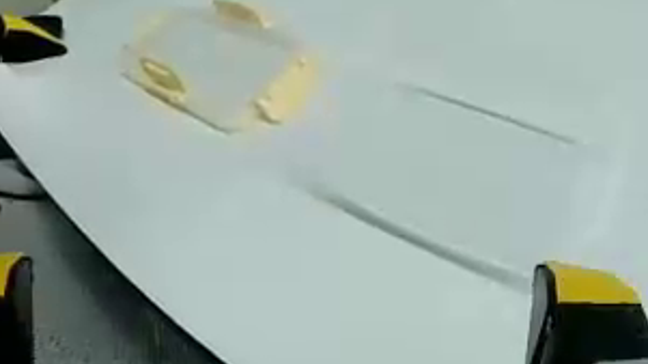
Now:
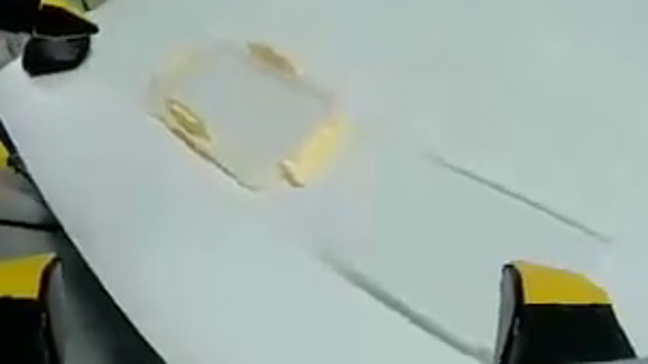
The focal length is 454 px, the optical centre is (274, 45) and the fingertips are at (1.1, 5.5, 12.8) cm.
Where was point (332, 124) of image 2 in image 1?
[303, 64]
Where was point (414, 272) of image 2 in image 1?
[395, 191]
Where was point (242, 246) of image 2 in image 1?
[222, 185]
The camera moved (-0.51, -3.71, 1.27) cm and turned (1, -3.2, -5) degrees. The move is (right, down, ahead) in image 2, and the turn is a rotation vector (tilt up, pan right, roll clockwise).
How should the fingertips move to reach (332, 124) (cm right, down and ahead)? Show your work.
Same point in image 1: (303, 64)
Lens distortion: small
Corrected for the turn = (303, 64) rotated by (-1, 3.2, 5) degrees = (326, 76)
Parallax in y = 76 - 124 = -48 px
Pixels from centre = 76 - 45 = 31 px
Depth = (focal length × move down - pixels from centre × move ahead) / parallax = (454 × (-3.71) - 31 × 1.27) / (-48) = (-1684.34 - 39.37) / (-48) = -1723.71 / (-48) = 35.9 cm
Right of the camera = (x - centre x) × depth / focal length = (332 - 274) × 35.9 / 454 = 4.6 cm
Down from the camera = (y - centre y) × depth / focal length = (124 - 45) × 35.9 / 454 = 6.2 cm
Offset = (right, down, depth) - fingertips = (4.6, 6.2, 35.9) - (1.1, 5.5, 12.8) = (3.5, 0.7, 23.1) cm
Between the fingers? no
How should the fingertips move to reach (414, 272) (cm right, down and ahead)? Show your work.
Same point in image 1: (395, 191)
Lens distortion: too large to triangulate
Depth by eye ≈ 24.0 cm
Right of the camera ≈ 8.4 cm
Down from the camera ≈ 13.7 cm
Offset = (right, down, depth) - fingertips = (8.4, 13.7, 24.0) - (1.1, 5.5, 12.8) = (7.3, 8.2, 11.2) cm
Between the fingers? no
